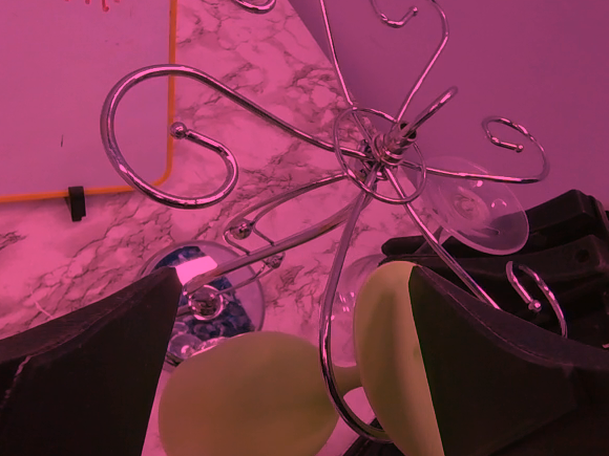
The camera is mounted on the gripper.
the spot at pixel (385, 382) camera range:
14 cm.
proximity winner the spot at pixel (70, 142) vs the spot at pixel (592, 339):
The spot at pixel (592, 339).
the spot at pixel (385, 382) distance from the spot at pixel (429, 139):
64 cm.
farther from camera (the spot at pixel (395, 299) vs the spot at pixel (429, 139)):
The spot at pixel (429, 139).
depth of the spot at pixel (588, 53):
51 cm.
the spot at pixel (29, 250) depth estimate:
40 cm.
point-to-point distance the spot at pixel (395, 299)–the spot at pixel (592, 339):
17 cm.
